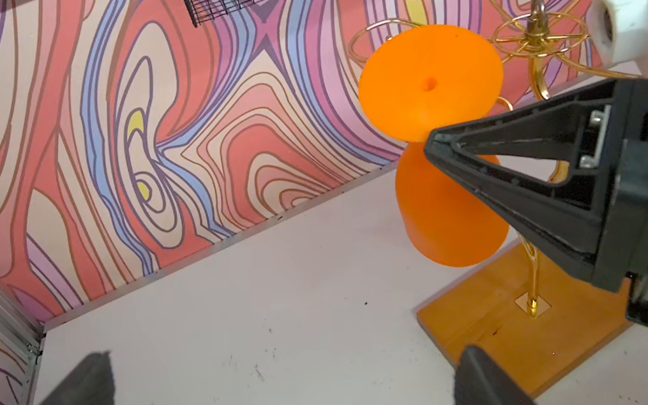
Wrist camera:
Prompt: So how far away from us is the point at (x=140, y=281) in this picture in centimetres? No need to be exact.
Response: 71

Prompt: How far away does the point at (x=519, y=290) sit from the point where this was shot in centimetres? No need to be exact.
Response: 53

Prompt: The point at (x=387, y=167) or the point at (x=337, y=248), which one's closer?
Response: point at (x=337, y=248)

